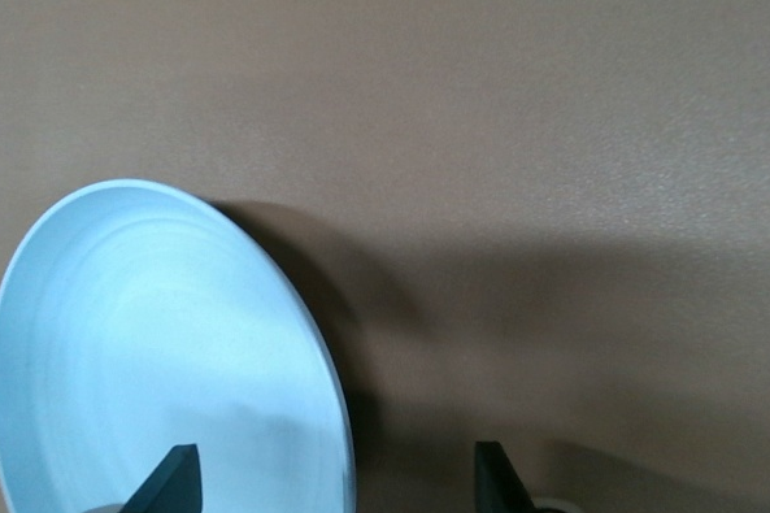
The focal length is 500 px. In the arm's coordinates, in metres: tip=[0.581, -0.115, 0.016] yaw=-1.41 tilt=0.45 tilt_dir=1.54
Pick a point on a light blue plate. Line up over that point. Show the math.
Light blue plate: at (147, 374)
Spot straight below the gripper: (337, 455)
Error right in the picture: about -0.113 m
Error up in the picture: about 0.012 m
Picture right, in the arm's axes = (cos(yaw), sin(yaw)) = (cos(-1.41), sin(-1.41)) = (0.160, -0.987)
Picture up, in the arm's axes = (-sin(yaw), cos(yaw)) = (0.987, 0.160)
Move = error right * picture right + error up * picture up = -0.113 * (0.160, -0.987) + 0.012 * (0.987, 0.160) = (-0.006, 0.113) m
Target = tip + move = (0.581, -0.115) + (-0.006, 0.113) = (0.575, -0.002) m
Distance to move = sqrt((-0.006)^2 + 0.113^2) = 0.113 m
Lined up already (within 0.02 m)? 0.113 >= 0.02, so no
